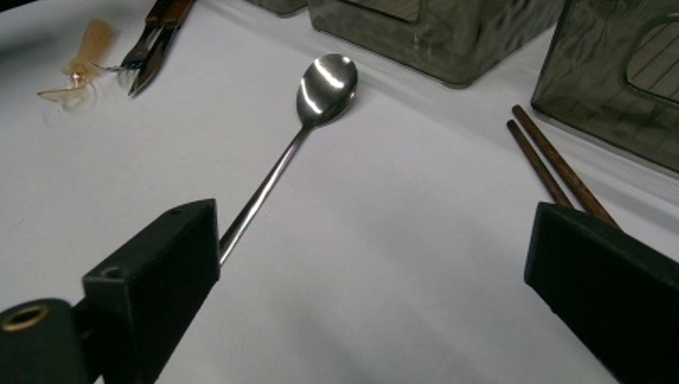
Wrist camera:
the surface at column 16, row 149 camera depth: 239 mm.
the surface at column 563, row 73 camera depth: 175 mm.
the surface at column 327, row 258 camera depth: 156 mm.
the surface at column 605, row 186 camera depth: 164 mm.
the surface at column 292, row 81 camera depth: 250 mm.
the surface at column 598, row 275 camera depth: 73 mm.
